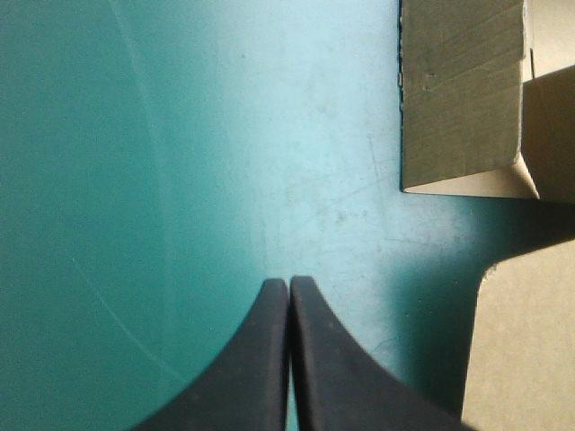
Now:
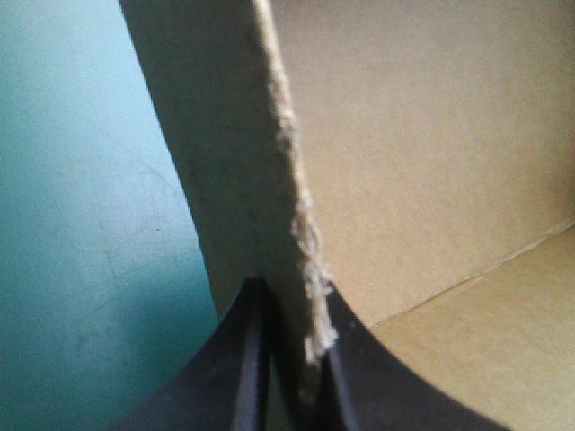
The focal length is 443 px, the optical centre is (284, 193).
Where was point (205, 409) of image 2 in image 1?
on the gripper
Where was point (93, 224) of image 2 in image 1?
[367, 113]
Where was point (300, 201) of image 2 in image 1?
moved
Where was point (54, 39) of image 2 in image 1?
out of view
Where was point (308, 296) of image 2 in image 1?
moved
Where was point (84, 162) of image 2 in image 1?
[363, 44]
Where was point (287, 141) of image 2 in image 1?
moved
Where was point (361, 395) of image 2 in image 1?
on the gripper
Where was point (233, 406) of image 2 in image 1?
on the gripper
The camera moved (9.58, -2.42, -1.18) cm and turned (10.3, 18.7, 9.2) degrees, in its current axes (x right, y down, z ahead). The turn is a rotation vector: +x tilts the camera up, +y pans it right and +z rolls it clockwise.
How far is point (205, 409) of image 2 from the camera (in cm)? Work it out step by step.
In image 1: it moves with the camera, so can't triangulate
Depth by eye: about 6.3 cm
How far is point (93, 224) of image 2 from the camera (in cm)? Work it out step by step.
In image 1: (367, 113)
Lens distortion: small
Corrected for the turn = (367, 113) rotated by (-10.3, -18.7, -9.2) degrees = (214, 194)
Disparity in x = 214 - 93 = 121 px
Pixels from centre = 214 - 284 = -70 px
Depth = (focal length * move right - pixels from centre * move ahead) / disparity = (443 * 9.58 - (-70) * (-1.18)) / 121 = (4243.94 - 82.6) / 121 = 4161.34 / 121 = 34.4 cm
